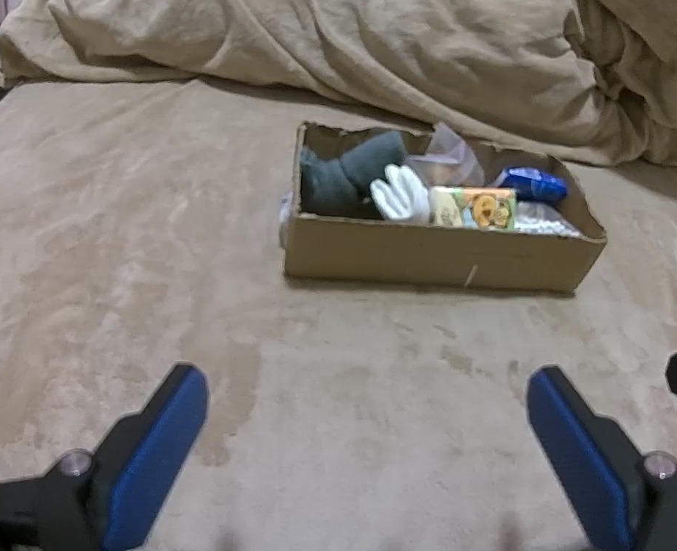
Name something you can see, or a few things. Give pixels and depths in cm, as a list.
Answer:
- bunched beige duvet (403, 21): 45.4 cm
- white glove (401, 194): 30.5 cm
- shallow cardboard box (434, 260): 32.6 cm
- cartoon bear (473, 208): 31.2 cm

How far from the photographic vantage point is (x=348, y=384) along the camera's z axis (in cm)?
29.4

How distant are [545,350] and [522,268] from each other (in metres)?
0.068

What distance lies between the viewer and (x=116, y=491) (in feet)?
0.228

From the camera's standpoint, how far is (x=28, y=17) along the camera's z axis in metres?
0.464

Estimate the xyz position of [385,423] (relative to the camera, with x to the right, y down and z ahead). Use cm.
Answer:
(2.9, 9.6, 28.0)

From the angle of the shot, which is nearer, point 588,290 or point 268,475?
point 268,475

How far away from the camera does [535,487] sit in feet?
0.863

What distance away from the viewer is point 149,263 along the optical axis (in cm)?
33.1

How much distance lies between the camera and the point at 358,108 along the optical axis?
525 millimetres

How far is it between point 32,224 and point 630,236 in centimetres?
62.6

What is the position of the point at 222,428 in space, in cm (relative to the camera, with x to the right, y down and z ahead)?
(-7.3, 9.6, 26.5)

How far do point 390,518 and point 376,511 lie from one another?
0.010 meters

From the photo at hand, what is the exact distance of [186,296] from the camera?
31.8 centimetres

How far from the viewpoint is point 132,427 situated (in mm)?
87

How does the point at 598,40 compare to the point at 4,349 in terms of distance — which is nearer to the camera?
the point at 4,349

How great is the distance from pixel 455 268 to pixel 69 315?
29.5cm

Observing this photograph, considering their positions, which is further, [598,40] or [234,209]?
[598,40]
